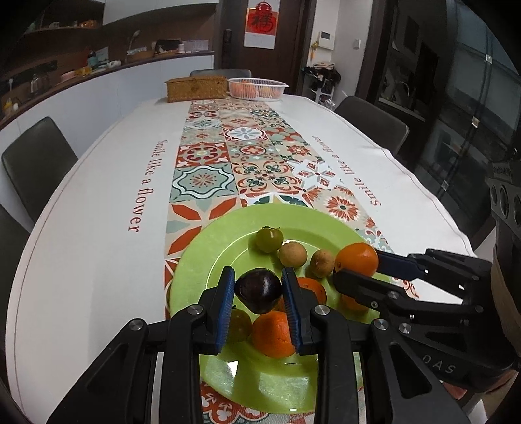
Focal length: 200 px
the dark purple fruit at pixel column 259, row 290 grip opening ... 1 inch
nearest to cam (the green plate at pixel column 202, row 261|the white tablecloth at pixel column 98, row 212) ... the green plate
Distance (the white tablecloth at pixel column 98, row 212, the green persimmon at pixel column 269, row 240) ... 10 inches
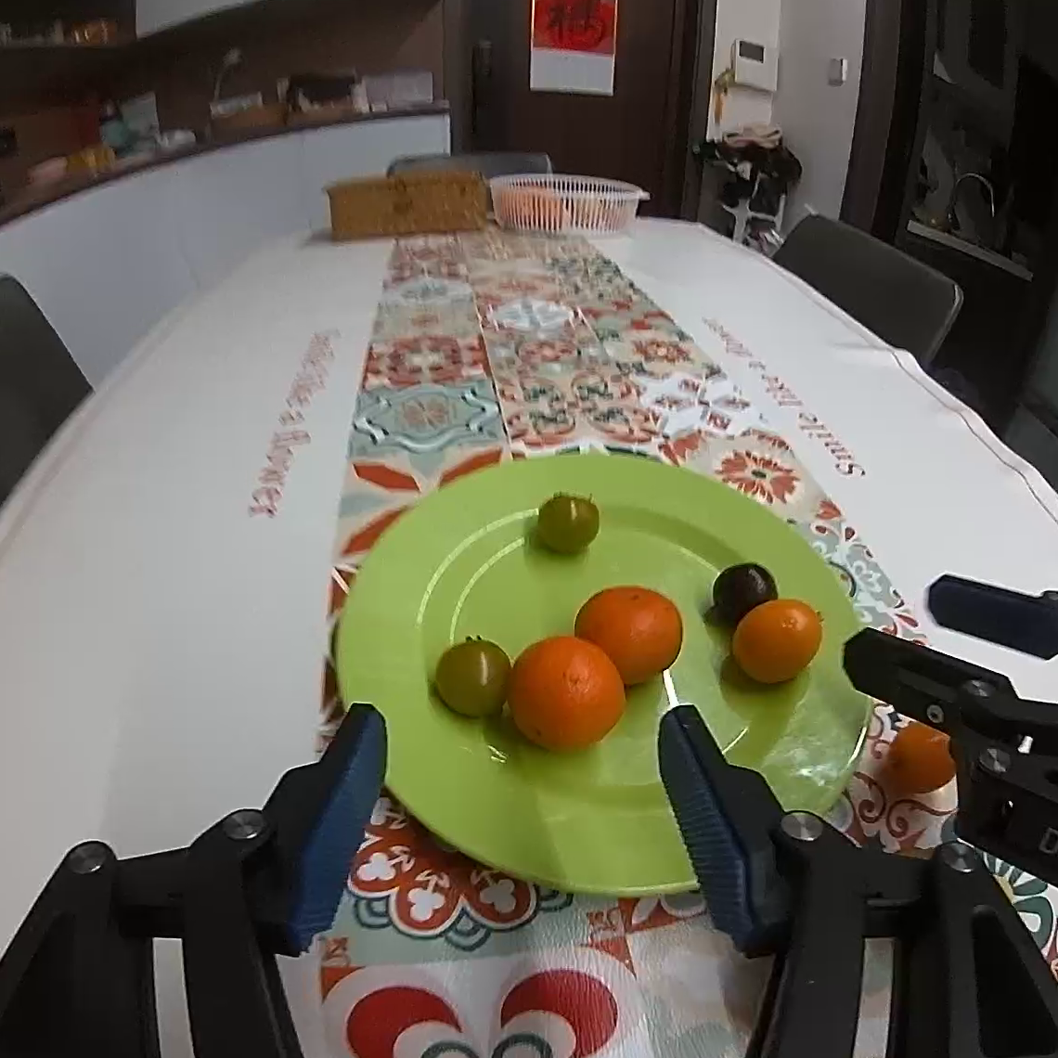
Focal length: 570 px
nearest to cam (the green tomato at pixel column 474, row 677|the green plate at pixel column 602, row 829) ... the green plate
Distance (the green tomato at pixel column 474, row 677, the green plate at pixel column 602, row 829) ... 3 inches
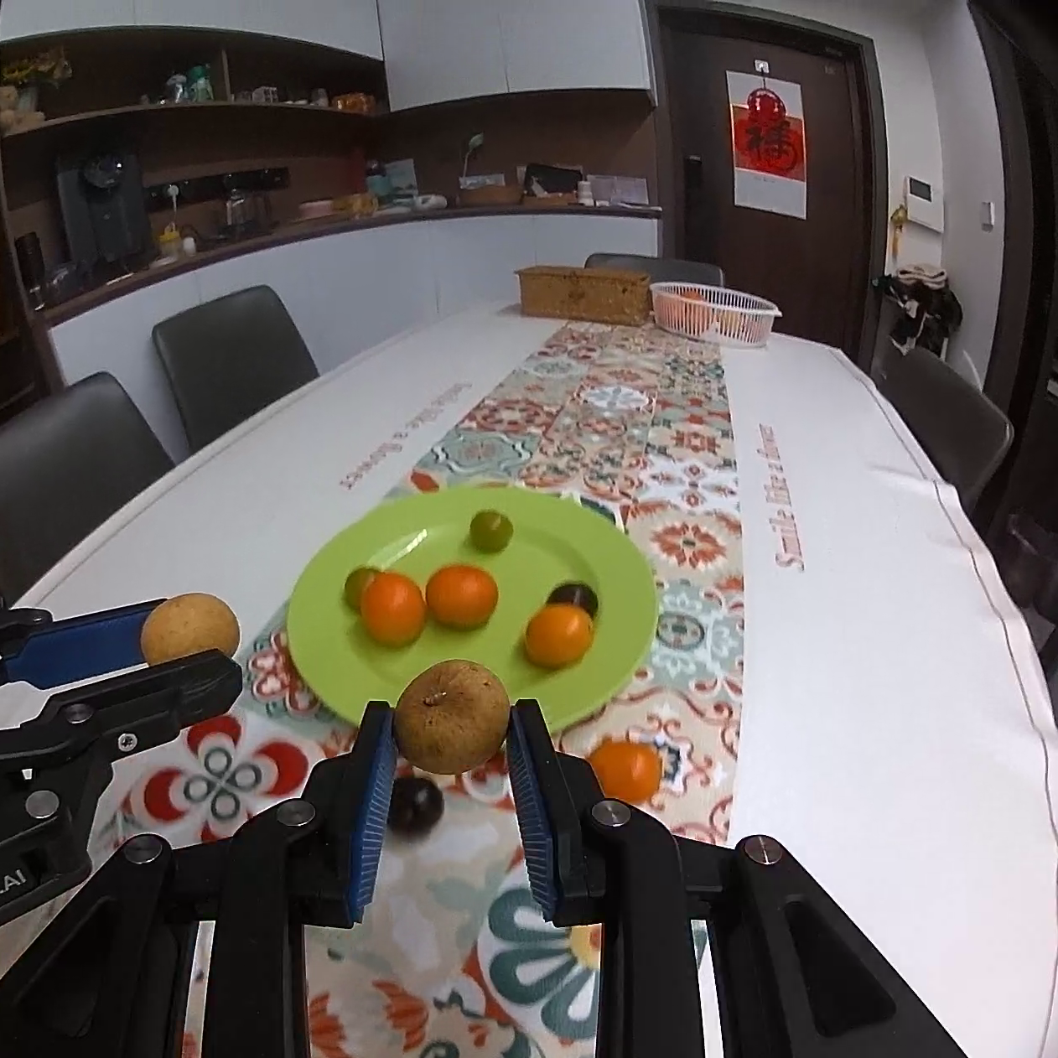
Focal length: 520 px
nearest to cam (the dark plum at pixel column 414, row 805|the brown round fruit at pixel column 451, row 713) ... the brown round fruit
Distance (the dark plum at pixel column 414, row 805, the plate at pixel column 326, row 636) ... 5 inches
